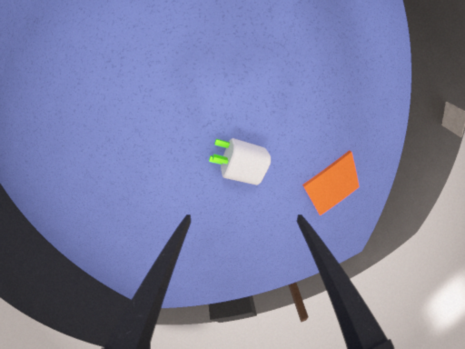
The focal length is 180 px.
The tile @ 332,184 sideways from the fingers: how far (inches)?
right 6 inches
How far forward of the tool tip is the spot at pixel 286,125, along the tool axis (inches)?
4 inches
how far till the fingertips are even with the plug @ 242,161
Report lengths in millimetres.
64 millimetres
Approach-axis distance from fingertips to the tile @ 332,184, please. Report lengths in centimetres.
14 centimetres
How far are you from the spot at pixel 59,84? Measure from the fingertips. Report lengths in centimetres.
26 centimetres
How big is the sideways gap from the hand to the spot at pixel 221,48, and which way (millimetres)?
left 22 millimetres
